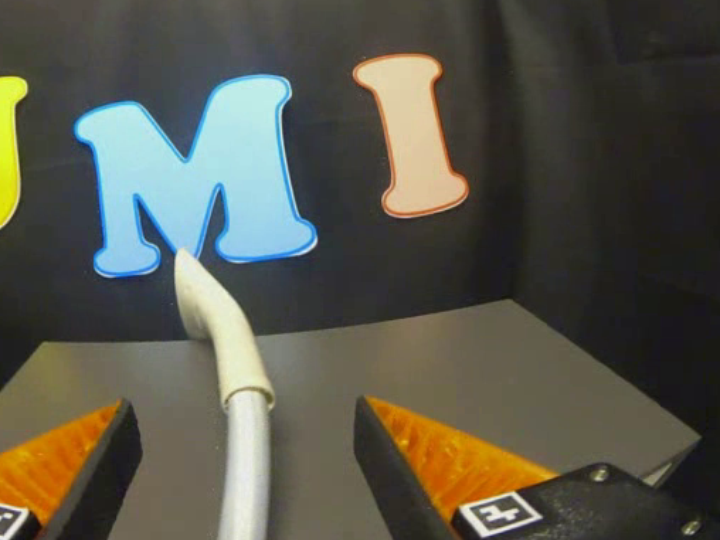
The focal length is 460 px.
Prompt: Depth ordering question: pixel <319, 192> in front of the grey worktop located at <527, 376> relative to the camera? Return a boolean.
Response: False

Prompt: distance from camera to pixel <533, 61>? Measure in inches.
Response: 28.4

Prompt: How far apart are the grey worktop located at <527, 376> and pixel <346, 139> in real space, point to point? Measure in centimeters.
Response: 50.1

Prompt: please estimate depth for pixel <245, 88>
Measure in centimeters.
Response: 62.4

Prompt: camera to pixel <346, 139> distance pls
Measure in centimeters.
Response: 69.4

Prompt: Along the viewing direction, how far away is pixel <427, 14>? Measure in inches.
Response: 27.7

